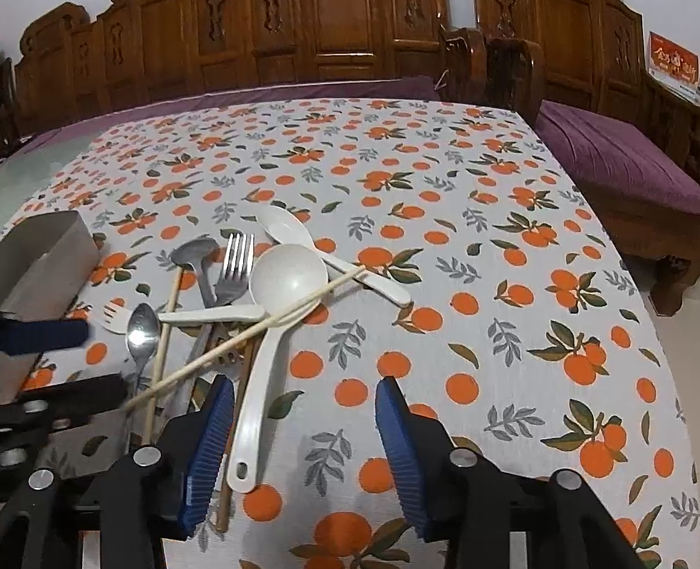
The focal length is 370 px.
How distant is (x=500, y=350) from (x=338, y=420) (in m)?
0.12

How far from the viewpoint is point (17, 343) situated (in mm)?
132

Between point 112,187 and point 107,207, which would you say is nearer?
point 107,207

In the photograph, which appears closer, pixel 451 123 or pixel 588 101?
pixel 451 123

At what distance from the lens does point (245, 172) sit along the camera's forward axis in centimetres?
42.0

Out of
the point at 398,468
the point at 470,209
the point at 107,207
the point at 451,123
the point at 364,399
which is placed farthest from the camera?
the point at 451,123

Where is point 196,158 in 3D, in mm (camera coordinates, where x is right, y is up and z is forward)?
(-212, 180, 466)

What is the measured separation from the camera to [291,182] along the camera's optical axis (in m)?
0.40

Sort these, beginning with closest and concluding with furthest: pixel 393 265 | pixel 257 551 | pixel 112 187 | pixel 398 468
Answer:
pixel 398 468 < pixel 257 551 < pixel 393 265 < pixel 112 187

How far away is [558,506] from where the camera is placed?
61mm

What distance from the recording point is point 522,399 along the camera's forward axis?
8.09 inches

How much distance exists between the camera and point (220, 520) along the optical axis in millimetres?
154

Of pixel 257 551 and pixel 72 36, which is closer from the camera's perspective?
pixel 257 551

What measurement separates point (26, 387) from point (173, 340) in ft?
0.47

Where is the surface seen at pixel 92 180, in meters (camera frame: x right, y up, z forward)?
(-0.397, 0.169, 0.461)

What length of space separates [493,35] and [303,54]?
67.0cm

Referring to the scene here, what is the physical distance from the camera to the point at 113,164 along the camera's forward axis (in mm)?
497

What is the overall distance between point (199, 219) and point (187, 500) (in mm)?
334

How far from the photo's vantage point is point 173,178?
429 millimetres

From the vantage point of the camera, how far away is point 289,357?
0.23m

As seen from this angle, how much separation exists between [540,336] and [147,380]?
277mm

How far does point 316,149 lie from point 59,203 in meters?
0.39

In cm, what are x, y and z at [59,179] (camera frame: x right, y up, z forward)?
(-50.8, 19.4, 48.9)
